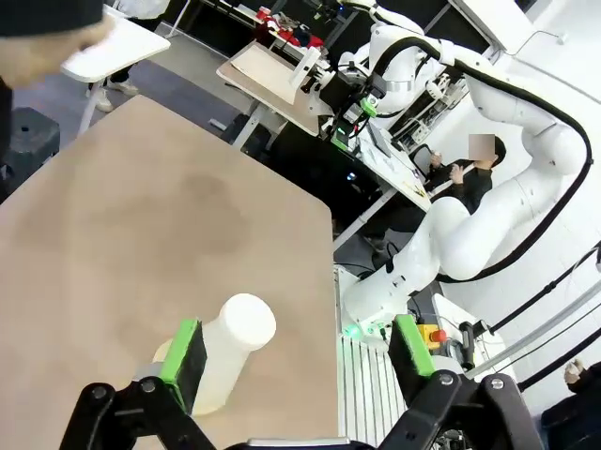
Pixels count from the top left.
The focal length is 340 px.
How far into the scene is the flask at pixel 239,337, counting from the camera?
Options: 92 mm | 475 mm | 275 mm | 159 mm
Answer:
275 mm
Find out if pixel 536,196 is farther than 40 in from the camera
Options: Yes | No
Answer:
No
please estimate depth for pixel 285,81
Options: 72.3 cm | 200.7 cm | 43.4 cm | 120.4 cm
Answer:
200.7 cm
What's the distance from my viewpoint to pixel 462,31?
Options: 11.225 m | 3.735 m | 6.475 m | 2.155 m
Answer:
3.735 m
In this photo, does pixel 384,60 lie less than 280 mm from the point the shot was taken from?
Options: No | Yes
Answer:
No
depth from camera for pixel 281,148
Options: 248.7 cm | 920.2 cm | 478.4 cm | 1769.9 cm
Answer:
248.7 cm
